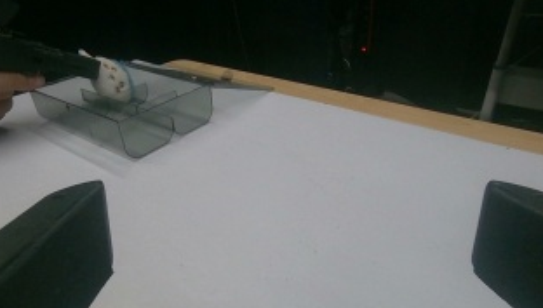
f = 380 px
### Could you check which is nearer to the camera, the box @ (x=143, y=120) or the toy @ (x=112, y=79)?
box

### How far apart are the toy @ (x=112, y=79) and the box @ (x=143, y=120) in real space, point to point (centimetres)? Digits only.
13.6

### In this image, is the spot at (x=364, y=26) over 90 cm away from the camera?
Yes.

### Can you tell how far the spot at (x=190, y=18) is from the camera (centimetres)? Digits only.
135.9

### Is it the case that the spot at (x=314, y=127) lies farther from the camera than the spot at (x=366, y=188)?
Yes.

